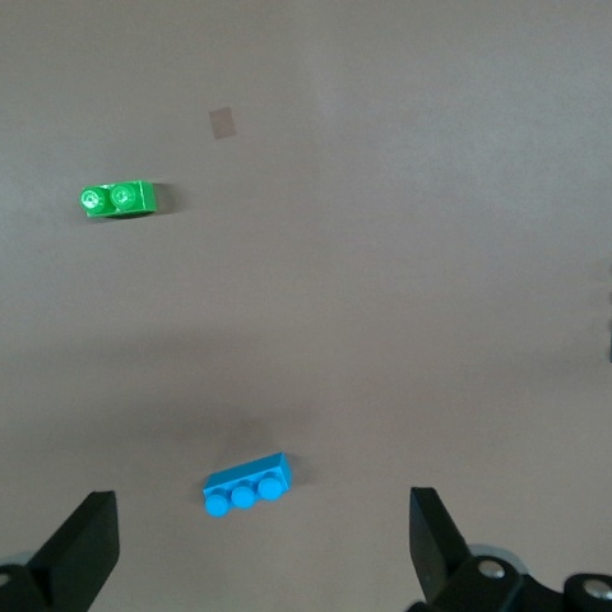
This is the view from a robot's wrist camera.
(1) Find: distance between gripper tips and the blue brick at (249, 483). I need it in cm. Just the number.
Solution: 41.3
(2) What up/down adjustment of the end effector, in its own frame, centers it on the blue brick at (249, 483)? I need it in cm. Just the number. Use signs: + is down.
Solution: 16.5
